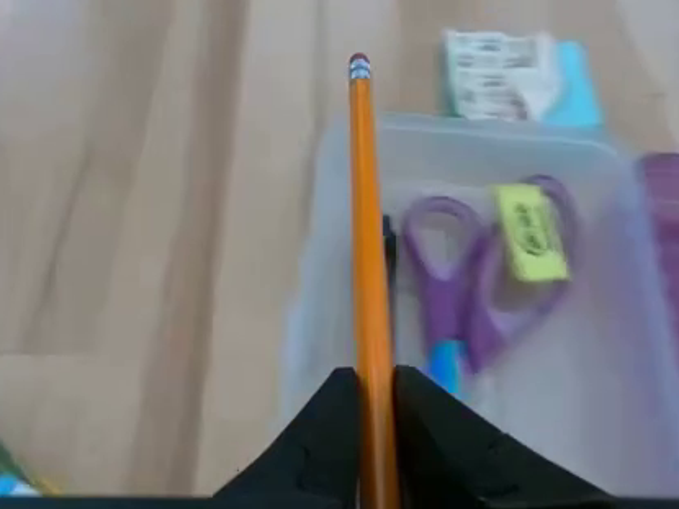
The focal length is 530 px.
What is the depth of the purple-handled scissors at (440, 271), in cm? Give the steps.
Real size ≈ 6.4 cm
Edge pixels: (402, 234), (510, 341)
Size in the image = √((510 − 402)² + (341 − 234)²) = 152 px
Depth = focal length × real size ÷ size in the image = 530 × 6.4 ÷ 152 = 22.3 cm
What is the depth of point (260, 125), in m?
0.272
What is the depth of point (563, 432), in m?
0.199
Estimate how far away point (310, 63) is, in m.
0.295
